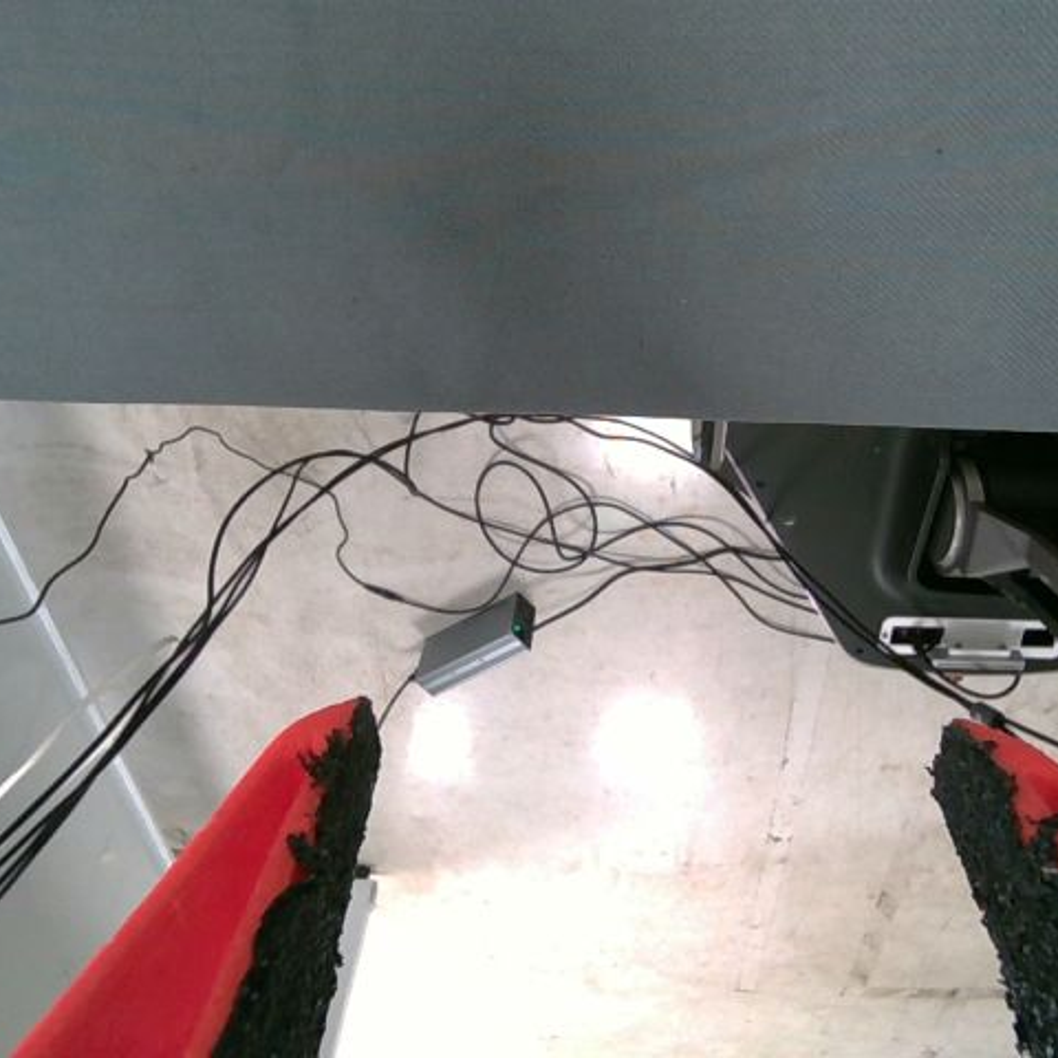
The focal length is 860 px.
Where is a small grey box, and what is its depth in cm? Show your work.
Location: (474, 646)
Endpoints: (410, 678), (535, 612)
Size in the image = sqrt((535 - 410)^2 + (678 - 612)^2) = 141 px
Physical size ≈ 23.5 cm
Distance = focal length * physical size / size in the image = 860 * 23.5 / 141 = 143.3 cm
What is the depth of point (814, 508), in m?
0.92
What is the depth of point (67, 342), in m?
0.20
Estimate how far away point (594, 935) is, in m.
2.07
